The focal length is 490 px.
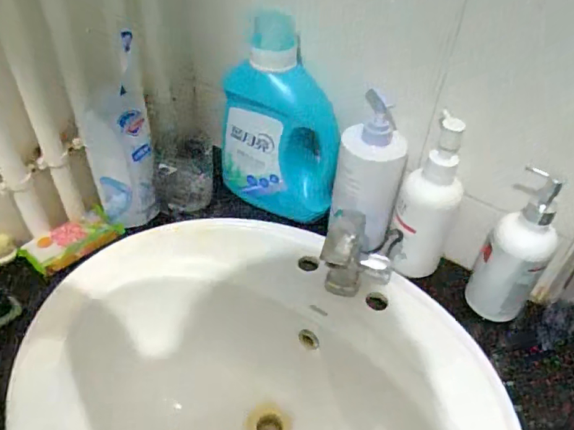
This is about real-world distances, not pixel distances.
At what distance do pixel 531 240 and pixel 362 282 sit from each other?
19.5 centimetres

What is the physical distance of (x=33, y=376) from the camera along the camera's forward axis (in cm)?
54.1

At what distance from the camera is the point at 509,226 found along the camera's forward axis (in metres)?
0.54

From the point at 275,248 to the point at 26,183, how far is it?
1.046 feet

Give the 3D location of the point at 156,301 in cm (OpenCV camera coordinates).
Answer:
(-16.0, 10.6, 61.0)

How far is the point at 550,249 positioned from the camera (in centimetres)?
53.2

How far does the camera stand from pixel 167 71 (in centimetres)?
77.7

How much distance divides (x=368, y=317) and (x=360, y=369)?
0.06 metres

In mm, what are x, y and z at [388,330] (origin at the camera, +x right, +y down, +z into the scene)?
(122, 139, 590)

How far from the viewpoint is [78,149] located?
0.67 meters

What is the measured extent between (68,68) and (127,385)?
1.237 ft

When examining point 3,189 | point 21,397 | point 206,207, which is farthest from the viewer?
point 206,207

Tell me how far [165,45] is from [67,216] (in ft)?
0.93

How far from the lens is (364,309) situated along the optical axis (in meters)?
0.60

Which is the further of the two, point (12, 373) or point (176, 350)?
point (176, 350)

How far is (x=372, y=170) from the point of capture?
586 mm

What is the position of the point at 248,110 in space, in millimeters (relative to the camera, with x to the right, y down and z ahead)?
(-49, -136, 639)

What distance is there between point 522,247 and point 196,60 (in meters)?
0.51

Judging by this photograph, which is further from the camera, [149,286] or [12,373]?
[149,286]

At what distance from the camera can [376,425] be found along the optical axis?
0.61 m

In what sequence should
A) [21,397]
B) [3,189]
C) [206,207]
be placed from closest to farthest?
[21,397] < [3,189] < [206,207]

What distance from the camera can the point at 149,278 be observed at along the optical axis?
61.5 centimetres

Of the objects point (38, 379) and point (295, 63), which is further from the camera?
point (295, 63)
